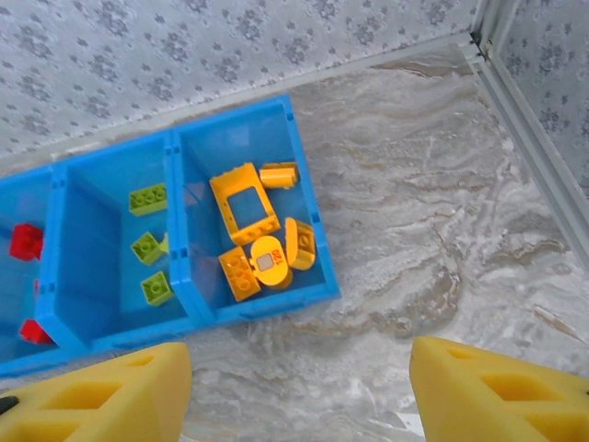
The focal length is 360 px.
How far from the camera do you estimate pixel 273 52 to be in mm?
570

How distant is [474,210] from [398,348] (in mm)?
198

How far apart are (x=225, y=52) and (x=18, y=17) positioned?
264 mm

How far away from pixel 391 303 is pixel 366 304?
0.029 m

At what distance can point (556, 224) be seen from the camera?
0.426 meters

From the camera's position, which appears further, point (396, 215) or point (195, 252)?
point (396, 215)

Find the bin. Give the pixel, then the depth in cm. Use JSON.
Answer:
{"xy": [268, 308], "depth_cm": 39.7}

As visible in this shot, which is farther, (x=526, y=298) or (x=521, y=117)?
(x=521, y=117)

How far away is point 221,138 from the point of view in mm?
462

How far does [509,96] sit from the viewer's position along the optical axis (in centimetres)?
51.4

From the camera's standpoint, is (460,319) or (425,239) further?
(425,239)

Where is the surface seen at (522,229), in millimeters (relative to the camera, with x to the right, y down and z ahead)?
(274, 10, 431)

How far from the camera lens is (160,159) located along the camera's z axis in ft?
1.555

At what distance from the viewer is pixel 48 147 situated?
2.127 ft

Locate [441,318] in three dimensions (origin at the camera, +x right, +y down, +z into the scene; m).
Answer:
(0.166, 0.110, 0.407)

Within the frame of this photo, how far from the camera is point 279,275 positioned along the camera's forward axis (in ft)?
1.392

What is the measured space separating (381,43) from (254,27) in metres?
0.212

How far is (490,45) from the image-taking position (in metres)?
0.585
